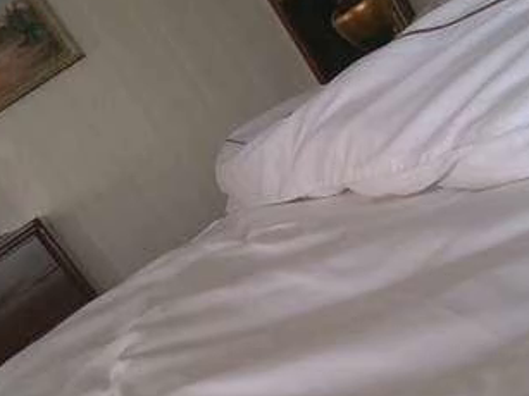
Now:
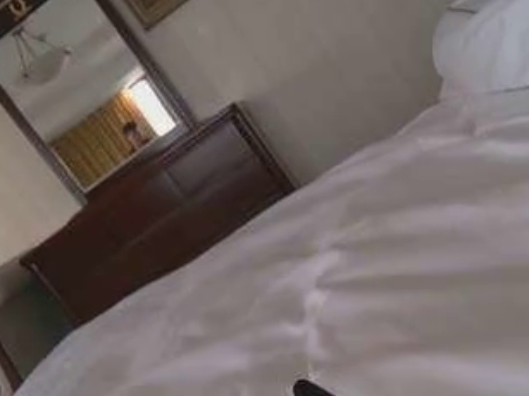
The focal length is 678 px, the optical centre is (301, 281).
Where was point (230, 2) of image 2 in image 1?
[30, 123]
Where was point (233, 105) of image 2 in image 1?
[36, 220]
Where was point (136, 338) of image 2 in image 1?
out of view
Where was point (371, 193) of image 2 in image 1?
[164, 288]
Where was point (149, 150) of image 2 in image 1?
out of view
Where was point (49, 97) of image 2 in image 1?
out of view
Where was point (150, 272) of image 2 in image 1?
out of view
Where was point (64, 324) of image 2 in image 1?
out of view
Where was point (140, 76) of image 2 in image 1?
out of view
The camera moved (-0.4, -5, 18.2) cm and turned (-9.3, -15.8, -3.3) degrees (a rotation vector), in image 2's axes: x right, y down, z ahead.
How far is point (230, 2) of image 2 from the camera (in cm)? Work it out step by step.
In image 1: (30, 123)
Lens distortion: small
With the camera's turn undone = (30, 123) rotated by (9.3, 15.8, 3.3) degrees = (234, 6)
Shift in x = 234 - 230 = 4 px, too small to triangulate
Estimated depth: about 308.5 cm
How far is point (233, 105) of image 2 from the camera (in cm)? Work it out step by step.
In image 1: (36, 220)
Lens distortion: small
With the camera's turn undone = (36, 220) rotated by (9.3, 15.8, 3.3) degrees = (238, 104)
Shift in x = 238 - 233 = 5 px, too small to triangulate
Estimated depth: about 276.4 cm
